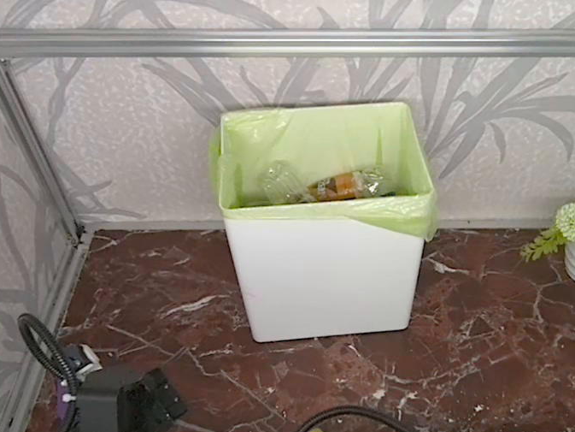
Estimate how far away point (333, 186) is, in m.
1.034
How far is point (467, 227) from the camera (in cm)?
125.3
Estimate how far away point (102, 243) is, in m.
1.222
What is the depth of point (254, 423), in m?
0.973
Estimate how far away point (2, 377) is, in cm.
105.1
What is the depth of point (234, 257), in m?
0.899
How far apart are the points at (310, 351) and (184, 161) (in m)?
0.423
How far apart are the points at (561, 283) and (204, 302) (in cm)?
65.1
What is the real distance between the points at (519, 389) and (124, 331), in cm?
67.4
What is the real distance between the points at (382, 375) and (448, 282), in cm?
23.9
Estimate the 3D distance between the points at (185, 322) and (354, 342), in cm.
29.7
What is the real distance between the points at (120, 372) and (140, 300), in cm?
50.9
